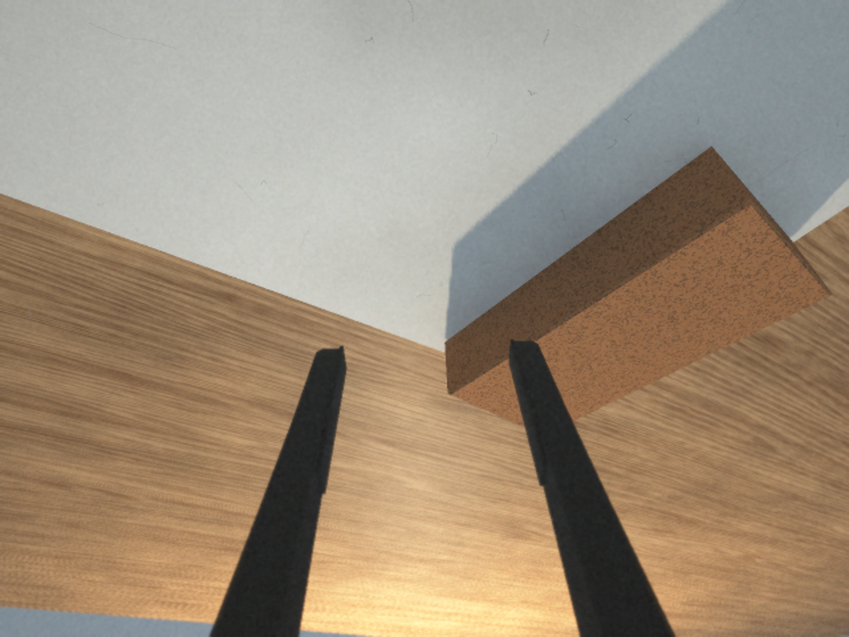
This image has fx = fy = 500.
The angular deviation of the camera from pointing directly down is 49 deg.
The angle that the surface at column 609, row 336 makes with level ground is 0 deg.
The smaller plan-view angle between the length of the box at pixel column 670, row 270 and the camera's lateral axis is 50 deg.
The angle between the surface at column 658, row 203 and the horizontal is 90 deg.
